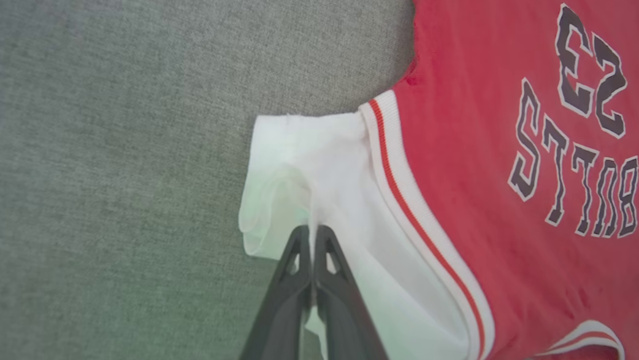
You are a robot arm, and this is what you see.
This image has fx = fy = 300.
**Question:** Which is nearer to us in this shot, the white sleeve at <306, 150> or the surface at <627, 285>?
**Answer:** The white sleeve at <306, 150>.

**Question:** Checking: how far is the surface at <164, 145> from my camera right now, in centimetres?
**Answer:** 11.3 centimetres.

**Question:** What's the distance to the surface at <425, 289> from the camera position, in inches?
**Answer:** 4.2 inches.

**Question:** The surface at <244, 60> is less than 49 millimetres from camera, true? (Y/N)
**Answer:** N.

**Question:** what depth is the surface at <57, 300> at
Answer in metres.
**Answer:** 0.103 metres.

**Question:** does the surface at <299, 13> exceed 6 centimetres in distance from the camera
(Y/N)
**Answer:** Y.

